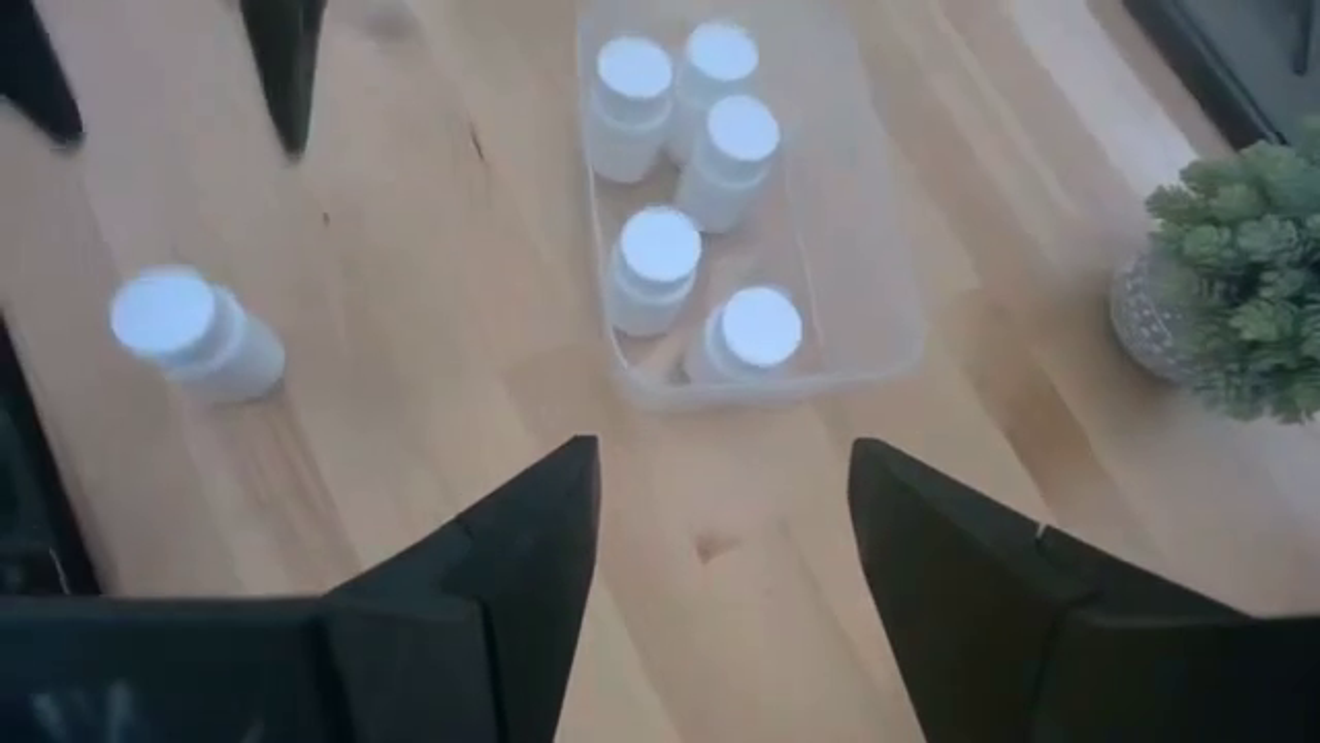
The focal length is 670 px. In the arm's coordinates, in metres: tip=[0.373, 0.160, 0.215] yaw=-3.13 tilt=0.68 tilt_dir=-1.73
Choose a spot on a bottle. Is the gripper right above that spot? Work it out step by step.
Bottle: pixel (180, 322)
Going straight down, the gripper lands at: (616, 547)
Offset right in the image ≈ -0.172 m
Offset up in the image ≈ 0.077 m
Image right, in the arm's axes = (cos(yaw), sin(yaw)) = (cos(-3.13), sin(-3.13)) = (-1.000, -0.012)
Image up, in the arm's axes = (-sin(yaw), cos(yaw)) = (0.012, -1.000)
Move = offset right · image right + offset up · image up = -0.172 · (-1.000, -0.012) + 0.077 · (0.012, -1.000) = (0.173, -0.075) m
Target = tip + move = (0.373, 0.160) + (0.173, -0.075) = (0.546, 0.085) m
Length of the move = √(0.173² + (-0.075)²) = 0.189 m
Lined up (within 0.02 m)? 0.189 ≥ 0.02, so no
